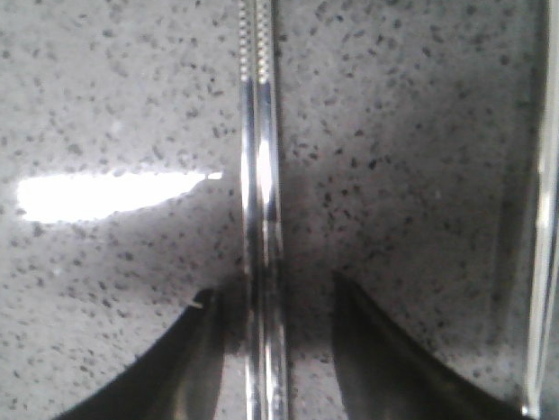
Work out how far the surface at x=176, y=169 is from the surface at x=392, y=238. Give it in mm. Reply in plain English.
The surface at x=176, y=169 and the surface at x=392, y=238 are 60mm apart.

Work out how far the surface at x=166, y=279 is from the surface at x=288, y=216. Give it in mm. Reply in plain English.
The surface at x=166, y=279 and the surface at x=288, y=216 are 38mm apart.

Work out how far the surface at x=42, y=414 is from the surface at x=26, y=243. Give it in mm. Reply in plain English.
The surface at x=42, y=414 and the surface at x=26, y=243 are 54mm apart.

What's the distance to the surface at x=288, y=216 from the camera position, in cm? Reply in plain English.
The z-distance from the camera to the surface at x=288, y=216 is 11.8cm.

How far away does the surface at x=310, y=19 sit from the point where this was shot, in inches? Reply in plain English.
Along the camera's viewing axis, the surface at x=310, y=19 is 4.1in out.

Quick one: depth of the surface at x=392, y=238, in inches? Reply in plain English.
The surface at x=392, y=238 sits 4.7in from the camera.

